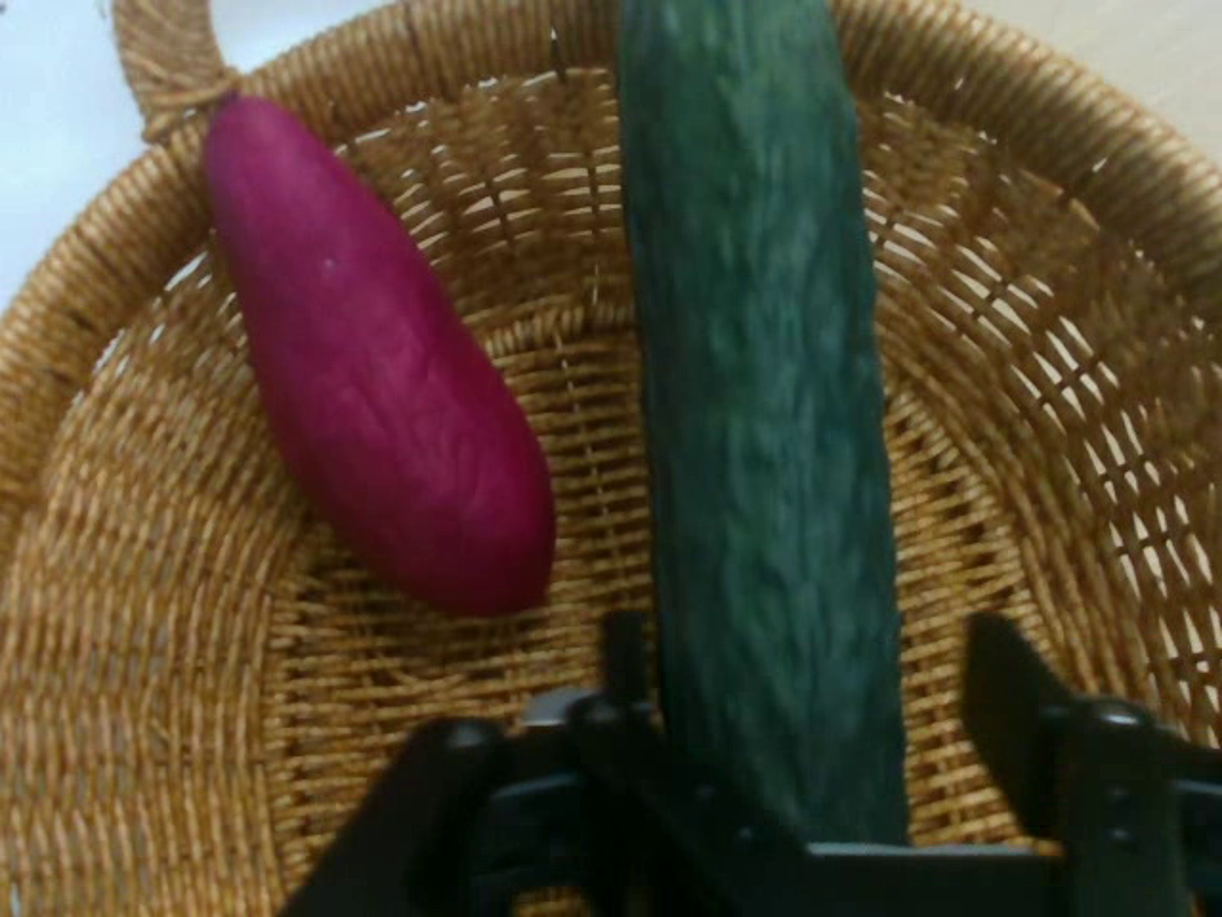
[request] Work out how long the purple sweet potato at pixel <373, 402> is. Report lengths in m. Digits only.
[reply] 0.113
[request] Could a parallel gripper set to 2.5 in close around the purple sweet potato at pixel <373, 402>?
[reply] yes
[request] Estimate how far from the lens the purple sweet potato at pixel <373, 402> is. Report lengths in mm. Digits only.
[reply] 221
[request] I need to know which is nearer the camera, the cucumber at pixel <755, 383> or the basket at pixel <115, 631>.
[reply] cucumber
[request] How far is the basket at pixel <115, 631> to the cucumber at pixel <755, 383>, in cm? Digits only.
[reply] 16.4
